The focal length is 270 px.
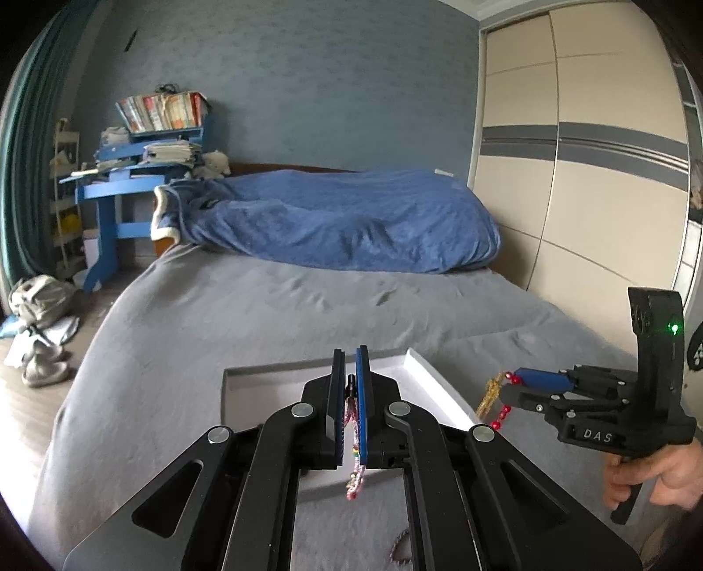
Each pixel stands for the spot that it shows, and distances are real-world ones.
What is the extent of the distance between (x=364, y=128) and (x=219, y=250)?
1.27 meters

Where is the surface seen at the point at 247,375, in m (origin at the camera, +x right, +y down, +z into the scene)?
(-0.141, 0.115, 0.334)

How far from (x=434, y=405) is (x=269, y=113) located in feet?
5.63

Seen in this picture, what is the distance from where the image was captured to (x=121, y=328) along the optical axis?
358 mm

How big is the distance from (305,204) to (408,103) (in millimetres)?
1205

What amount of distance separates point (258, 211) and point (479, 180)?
1701 mm

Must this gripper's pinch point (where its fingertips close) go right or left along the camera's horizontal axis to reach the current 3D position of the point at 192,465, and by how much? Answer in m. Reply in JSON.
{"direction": "left", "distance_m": 0.042}

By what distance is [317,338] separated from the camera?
488 millimetres

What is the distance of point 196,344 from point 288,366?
0.18 m

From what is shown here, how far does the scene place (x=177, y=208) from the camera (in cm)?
74.8

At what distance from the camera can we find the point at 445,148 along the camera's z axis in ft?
5.67

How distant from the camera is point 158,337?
0.38m

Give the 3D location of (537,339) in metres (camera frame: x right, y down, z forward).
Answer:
(0.466, 0.124, 0.558)

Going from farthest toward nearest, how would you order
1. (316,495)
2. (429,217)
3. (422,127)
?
(422,127) > (429,217) > (316,495)

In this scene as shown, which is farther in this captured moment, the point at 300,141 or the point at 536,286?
the point at 300,141

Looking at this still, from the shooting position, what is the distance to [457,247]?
38.42 inches

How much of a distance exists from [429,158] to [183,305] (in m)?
1.83

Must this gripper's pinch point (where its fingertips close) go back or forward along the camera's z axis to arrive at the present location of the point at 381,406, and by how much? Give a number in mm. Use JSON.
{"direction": "back", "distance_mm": 47}

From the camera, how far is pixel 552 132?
3.575 feet

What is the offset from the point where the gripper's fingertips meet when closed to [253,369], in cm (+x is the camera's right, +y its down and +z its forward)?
(-13.2, 7.1, 20.4)

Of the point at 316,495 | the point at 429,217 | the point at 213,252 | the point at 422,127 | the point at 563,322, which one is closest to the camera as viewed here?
the point at 316,495

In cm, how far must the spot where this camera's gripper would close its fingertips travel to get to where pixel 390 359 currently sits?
30.5

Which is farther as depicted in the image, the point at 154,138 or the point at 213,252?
the point at 154,138

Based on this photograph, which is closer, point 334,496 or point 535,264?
point 334,496

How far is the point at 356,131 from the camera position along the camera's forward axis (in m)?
1.53

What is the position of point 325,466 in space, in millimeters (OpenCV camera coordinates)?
(-8, 50, 65)

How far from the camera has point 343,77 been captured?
4.442ft
